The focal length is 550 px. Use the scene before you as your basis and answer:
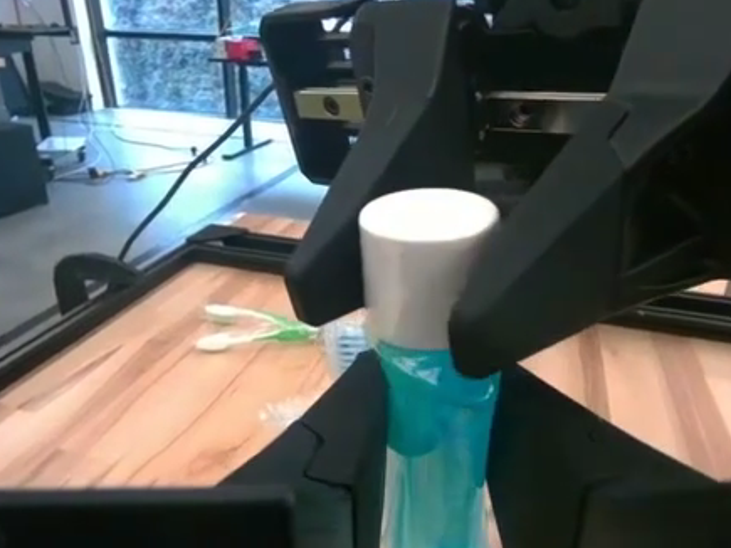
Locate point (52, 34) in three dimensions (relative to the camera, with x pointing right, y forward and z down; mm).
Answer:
(-2152, 3805, -1651)

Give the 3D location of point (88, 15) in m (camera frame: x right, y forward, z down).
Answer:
(-2.341, 4.661, -2.182)

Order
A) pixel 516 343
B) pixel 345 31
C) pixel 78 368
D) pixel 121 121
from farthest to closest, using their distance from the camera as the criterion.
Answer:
pixel 121 121
pixel 78 368
pixel 345 31
pixel 516 343

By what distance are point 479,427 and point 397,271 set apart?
30 millimetres

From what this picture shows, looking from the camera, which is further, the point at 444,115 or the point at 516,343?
the point at 444,115

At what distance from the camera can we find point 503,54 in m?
0.14

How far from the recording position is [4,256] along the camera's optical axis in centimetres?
277.3

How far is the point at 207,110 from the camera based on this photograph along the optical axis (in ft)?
15.90

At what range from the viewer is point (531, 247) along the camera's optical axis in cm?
7.9

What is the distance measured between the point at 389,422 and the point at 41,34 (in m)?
4.47

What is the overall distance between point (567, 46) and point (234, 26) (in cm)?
495.0

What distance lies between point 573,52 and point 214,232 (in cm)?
65.6

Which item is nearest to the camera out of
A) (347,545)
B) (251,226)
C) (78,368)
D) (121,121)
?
(347,545)

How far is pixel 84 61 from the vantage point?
4.54 meters

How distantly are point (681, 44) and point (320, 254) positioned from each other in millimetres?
74

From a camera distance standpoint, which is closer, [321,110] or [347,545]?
[347,545]

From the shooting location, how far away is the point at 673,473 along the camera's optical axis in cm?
5.9

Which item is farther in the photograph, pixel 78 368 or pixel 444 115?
pixel 78 368

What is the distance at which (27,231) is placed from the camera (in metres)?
3.08

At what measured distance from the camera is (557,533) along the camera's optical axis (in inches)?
2.62

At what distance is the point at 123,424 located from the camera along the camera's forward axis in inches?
16.68

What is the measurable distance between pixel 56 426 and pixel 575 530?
0.45 meters

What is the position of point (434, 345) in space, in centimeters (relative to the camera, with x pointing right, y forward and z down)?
(1.1, 8.4, 1.1)
